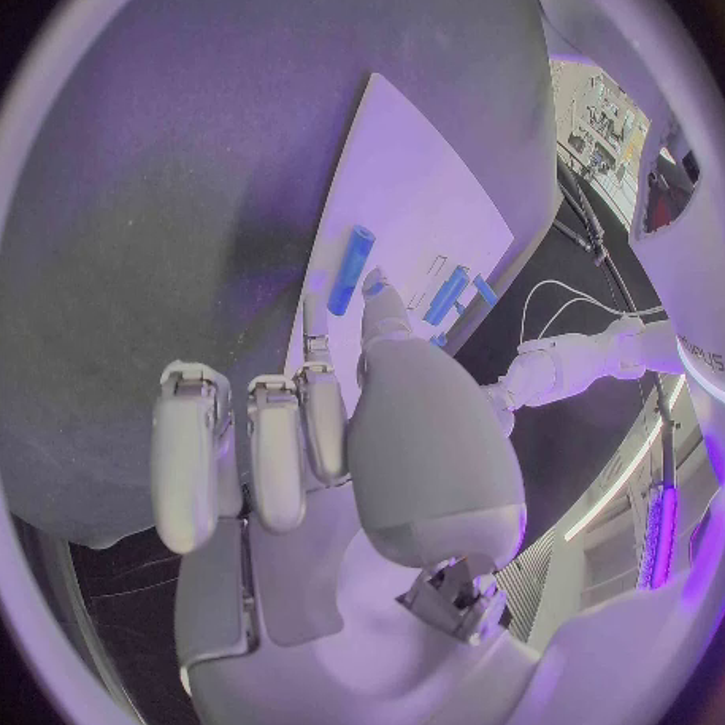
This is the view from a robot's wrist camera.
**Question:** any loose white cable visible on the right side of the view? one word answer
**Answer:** Yes

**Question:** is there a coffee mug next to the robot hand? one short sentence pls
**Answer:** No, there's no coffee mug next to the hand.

**Question:** does pixel [519, 256] exceed 34cm in distance from the camera
**Answer:** Yes

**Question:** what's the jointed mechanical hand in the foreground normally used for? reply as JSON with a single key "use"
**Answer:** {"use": "gripping and manipulating objects"}

**Question:** From where the camera sits, does pixel [221, 232] lie nearer than the board near [438, 192]?
**Answer:** Yes

